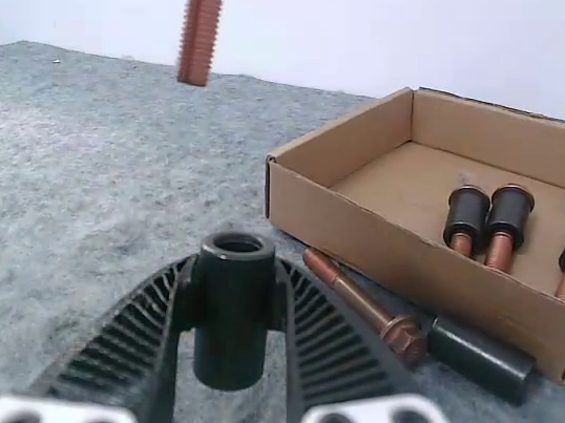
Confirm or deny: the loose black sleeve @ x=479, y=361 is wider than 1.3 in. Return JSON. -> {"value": false}
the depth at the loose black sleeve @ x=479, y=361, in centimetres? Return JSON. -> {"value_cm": 17.5}
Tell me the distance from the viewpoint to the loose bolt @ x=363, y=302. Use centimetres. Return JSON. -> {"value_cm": 20.0}
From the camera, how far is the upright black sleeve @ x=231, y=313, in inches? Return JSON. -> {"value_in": 4.4}
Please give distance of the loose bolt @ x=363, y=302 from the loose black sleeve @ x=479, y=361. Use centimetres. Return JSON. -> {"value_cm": 4.7}
